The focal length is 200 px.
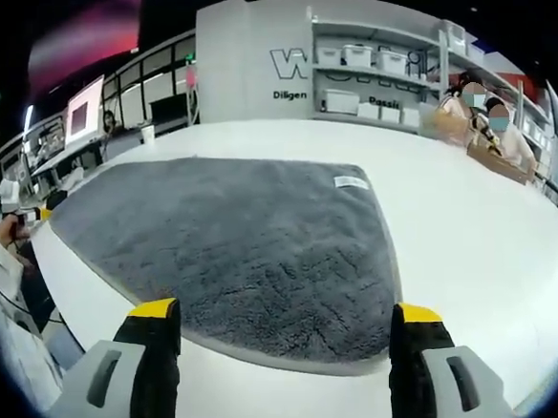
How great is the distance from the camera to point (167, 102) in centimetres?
297.9

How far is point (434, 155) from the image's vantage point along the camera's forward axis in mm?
535

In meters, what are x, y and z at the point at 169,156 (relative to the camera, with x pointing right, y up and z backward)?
(-0.317, 0.152, -0.512)

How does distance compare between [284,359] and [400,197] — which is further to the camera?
[400,197]

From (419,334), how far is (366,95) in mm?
2860

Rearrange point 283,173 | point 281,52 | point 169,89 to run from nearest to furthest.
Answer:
point 283,173
point 281,52
point 169,89

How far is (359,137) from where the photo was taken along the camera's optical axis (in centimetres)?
64.7

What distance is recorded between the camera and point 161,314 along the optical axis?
0.079 metres

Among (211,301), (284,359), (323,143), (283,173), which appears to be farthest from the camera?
(323,143)

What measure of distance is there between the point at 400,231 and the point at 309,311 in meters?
0.145

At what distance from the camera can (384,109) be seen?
1.927 m

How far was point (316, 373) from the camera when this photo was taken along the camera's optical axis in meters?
0.088

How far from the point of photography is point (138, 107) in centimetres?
348.9

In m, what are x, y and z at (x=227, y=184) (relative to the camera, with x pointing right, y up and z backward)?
(-0.079, 0.038, -0.306)

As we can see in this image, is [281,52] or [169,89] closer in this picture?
[281,52]

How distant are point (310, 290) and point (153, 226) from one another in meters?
0.198

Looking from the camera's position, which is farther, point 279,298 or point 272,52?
point 272,52

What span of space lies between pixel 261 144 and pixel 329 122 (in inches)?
23.94

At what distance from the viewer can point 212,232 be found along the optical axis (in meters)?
0.205

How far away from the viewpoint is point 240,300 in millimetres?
135

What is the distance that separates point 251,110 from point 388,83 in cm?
195.8

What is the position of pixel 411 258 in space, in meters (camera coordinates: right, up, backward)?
(0.128, -0.047, -0.161)

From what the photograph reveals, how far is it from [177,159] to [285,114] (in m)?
2.493
